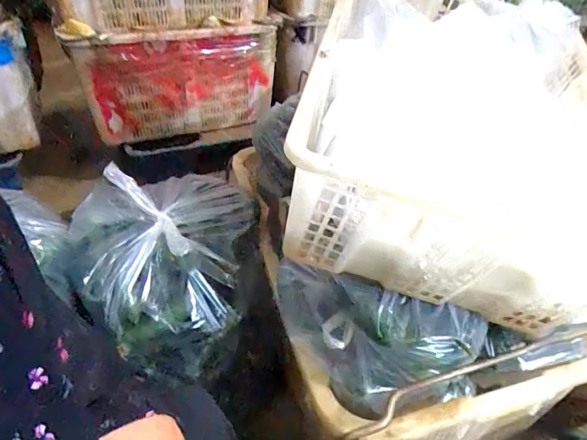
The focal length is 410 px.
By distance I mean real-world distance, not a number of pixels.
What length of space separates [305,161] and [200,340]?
38.6cm

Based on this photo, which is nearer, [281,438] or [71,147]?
[281,438]

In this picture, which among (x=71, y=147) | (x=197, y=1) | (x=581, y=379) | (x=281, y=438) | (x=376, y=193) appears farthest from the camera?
(x=71, y=147)

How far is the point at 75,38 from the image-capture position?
105.8cm

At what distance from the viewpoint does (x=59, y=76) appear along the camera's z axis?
123.4 cm

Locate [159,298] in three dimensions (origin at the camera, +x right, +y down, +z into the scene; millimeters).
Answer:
(-191, 113, 591)

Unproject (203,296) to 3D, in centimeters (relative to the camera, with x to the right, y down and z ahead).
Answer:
(-12.8, 10.9, 58.9)

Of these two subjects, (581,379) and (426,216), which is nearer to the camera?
(426,216)

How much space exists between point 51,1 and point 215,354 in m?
1.00

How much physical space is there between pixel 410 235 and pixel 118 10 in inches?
40.95

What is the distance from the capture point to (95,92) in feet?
3.95

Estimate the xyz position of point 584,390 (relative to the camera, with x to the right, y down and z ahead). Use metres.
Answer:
(0.533, 0.312, 0.757)

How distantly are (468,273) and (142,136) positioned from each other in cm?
119.9

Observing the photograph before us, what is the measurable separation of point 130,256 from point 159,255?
0.153ft

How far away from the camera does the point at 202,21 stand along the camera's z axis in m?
1.16

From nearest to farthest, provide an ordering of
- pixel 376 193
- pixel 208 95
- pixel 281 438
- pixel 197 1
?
pixel 376 193 < pixel 281 438 < pixel 197 1 < pixel 208 95

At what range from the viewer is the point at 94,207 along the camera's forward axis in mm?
653

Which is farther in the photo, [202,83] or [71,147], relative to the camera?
[71,147]

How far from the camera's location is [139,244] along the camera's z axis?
63.0cm

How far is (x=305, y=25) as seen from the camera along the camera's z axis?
49.50 inches

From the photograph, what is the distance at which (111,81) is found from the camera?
1182mm

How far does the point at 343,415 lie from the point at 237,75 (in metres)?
1.06

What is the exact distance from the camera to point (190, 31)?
1.12m
